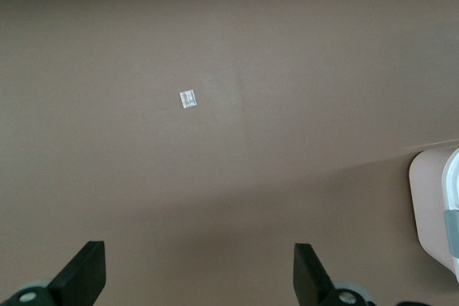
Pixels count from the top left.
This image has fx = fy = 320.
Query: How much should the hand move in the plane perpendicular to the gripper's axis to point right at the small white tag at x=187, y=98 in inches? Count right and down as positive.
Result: -1.9, -3.2
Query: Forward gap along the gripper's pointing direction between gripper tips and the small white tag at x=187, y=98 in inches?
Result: 16.0
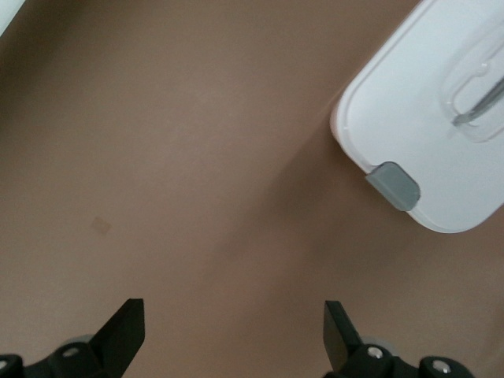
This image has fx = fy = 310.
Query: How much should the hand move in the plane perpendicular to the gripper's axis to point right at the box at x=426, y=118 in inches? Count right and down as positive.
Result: 7.9, -5.1
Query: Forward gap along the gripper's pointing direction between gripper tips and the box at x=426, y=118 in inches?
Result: 7.3
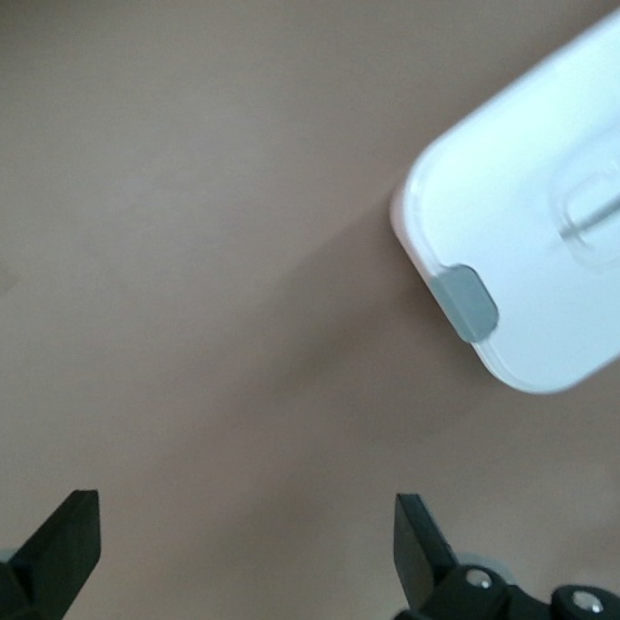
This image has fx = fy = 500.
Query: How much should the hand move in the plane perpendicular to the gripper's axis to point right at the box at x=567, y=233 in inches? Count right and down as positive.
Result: 9.4, -4.2
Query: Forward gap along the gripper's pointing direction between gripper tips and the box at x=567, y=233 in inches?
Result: 9.5
